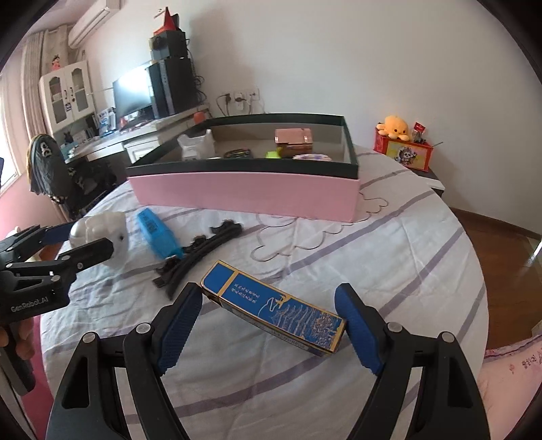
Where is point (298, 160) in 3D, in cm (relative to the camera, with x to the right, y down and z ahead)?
(2.7, -6.0, 16.8)

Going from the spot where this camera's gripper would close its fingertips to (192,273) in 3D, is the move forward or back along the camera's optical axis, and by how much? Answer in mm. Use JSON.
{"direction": "forward", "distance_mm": 31}

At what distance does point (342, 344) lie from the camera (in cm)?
10.5

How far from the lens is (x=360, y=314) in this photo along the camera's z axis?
3.15 inches

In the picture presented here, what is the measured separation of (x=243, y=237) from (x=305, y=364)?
120 millimetres

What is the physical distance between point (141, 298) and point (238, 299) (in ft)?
0.327

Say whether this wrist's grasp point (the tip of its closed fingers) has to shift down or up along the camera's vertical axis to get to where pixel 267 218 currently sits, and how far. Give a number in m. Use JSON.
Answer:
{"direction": "up", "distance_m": 0.049}

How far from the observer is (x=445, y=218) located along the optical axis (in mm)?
175

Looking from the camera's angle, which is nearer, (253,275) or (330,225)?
(253,275)

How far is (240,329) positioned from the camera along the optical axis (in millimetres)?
122

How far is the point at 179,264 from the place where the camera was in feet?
0.510

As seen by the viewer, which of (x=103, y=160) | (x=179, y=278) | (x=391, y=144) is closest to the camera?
(x=179, y=278)

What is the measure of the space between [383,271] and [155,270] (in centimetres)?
18.2

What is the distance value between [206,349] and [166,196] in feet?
0.623

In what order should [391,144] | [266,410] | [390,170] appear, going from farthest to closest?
1. [391,144]
2. [390,170]
3. [266,410]

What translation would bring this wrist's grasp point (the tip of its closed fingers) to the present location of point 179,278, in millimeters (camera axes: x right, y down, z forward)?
(-69, 0, 21)

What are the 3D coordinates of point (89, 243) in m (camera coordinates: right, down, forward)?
(-0.136, 0.009, 0.117)

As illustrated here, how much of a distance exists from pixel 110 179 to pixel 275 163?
1923 millimetres

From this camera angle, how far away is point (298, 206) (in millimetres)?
195

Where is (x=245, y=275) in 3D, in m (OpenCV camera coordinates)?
(-0.011, 0.024, 0.110)

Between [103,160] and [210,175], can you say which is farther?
[103,160]

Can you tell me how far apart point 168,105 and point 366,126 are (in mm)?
1188

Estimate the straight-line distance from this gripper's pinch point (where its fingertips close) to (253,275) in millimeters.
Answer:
29

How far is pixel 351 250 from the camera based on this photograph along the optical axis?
16.1 centimetres

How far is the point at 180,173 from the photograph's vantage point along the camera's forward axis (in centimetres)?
20.7

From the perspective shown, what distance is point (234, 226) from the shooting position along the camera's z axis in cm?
18.9
